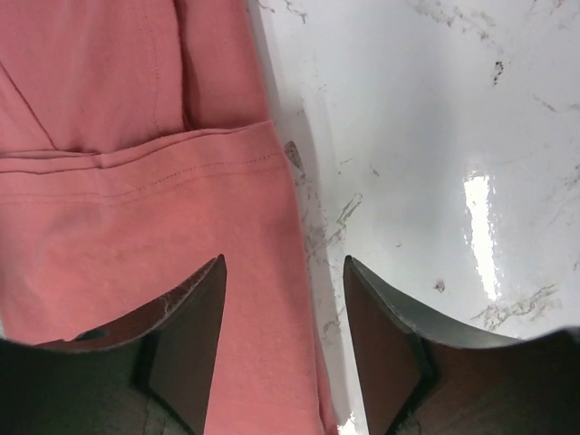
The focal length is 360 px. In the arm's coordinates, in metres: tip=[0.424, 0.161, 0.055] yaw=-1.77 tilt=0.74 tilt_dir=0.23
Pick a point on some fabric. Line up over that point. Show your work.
Fabric: pixel (143, 167)
Going straight down, the gripper lands at: (302, 251)
Error right in the picture ~ -0.086 m
Error up in the picture ~ 0.039 m
Picture right, in the arm's axes = (cos(yaw), sin(yaw)) = (cos(-1.77), sin(-1.77)) = (-0.198, -0.980)
Picture up, in the arm's axes = (-sin(yaw), cos(yaw)) = (0.980, -0.198)
Move = error right * picture right + error up * picture up = -0.086 * (-0.198, -0.980) + 0.039 * (0.980, -0.198) = (0.055, 0.077) m
Target = tip + move = (0.424, 0.161) + (0.055, 0.077) = (0.479, 0.238) m
Length of the move = sqrt(0.055**2 + 0.077**2) = 0.095 m
Lined up to begin with (within 0.02 m)? 0.095 >= 0.02, so no
